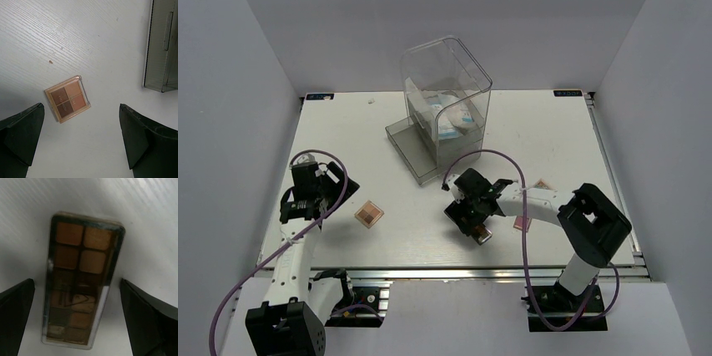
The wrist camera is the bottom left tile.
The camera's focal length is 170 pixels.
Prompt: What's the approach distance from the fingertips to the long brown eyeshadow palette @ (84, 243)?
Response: About 0.4 inches.

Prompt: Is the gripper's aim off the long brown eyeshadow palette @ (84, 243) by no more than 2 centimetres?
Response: Nope.

